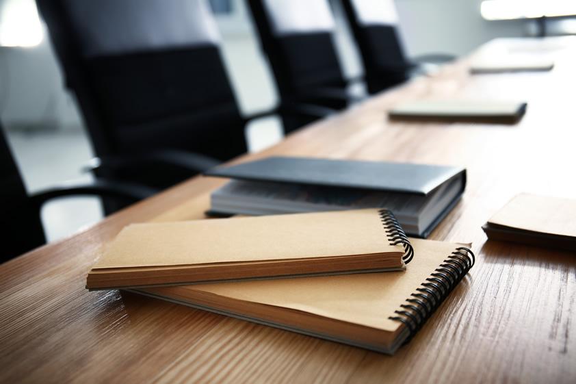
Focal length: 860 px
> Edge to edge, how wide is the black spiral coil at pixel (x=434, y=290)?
~1.6 cm.
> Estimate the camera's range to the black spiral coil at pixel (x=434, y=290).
~53.9 cm.
